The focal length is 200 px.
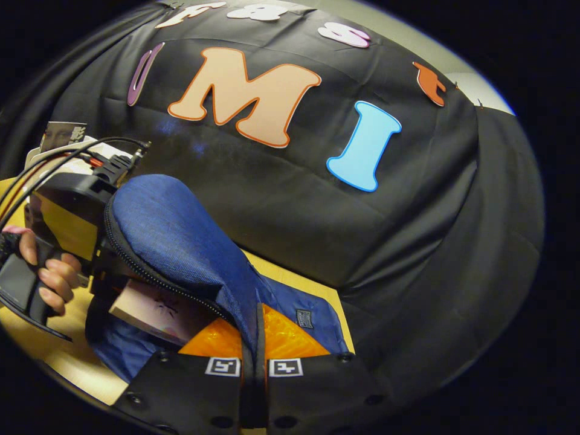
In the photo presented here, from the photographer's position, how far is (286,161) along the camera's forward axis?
500 mm

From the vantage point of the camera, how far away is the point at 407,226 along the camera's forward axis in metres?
0.55

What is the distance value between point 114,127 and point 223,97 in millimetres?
455

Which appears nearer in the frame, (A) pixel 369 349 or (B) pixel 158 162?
(B) pixel 158 162

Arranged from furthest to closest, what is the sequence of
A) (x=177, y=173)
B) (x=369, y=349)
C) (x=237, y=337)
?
(x=369, y=349) → (x=177, y=173) → (x=237, y=337)

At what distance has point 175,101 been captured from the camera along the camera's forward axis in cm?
40.5

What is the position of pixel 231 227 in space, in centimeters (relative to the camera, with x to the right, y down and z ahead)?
(-17.3, 3.3, 55.3)

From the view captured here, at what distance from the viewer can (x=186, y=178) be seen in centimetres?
51.6

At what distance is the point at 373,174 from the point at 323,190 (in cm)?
15.8

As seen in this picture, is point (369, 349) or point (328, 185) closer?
point (328, 185)

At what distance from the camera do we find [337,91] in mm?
431

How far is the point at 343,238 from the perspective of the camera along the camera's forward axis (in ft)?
1.82

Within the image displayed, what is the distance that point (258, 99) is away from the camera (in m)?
0.43

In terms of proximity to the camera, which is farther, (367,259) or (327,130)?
(367,259)

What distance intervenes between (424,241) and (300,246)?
45.8 cm

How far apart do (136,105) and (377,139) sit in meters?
0.78

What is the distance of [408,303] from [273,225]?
0.66 metres

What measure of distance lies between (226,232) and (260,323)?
0.49 metres

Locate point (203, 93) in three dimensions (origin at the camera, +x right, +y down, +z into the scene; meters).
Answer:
(-0.219, -0.401, 0.397)

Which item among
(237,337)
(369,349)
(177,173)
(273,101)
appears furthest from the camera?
(369,349)

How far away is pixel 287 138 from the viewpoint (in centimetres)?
48.1

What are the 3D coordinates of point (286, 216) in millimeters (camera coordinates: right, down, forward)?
(-9, -3, 540)

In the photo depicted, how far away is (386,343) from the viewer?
578 mm
